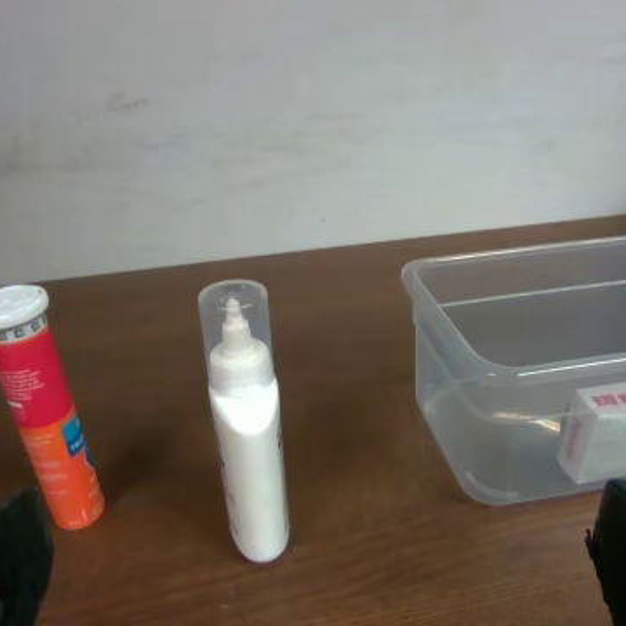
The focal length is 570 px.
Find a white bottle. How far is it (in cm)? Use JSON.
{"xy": [242, 372], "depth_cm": 23.9}
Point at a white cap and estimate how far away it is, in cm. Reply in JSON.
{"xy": [6, 306], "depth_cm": 25.0}
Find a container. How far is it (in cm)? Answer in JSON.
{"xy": [552, 320], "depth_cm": 40.0}
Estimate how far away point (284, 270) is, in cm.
60.1
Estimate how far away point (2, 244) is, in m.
0.573
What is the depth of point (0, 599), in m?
0.082
